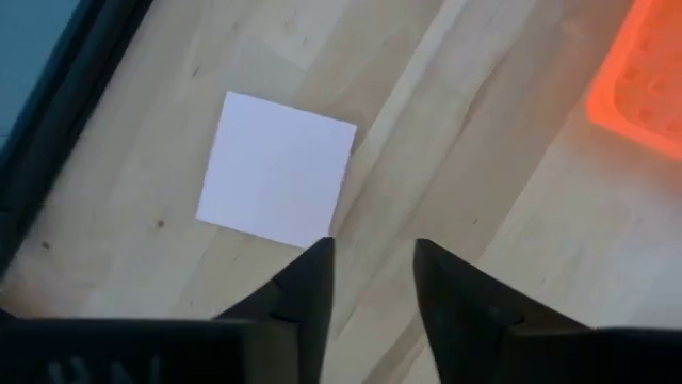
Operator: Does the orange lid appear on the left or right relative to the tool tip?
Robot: Right.
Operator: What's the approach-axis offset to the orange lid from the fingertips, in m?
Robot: 0.103 m.
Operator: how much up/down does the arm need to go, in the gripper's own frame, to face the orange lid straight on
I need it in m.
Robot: 0.043 m up.
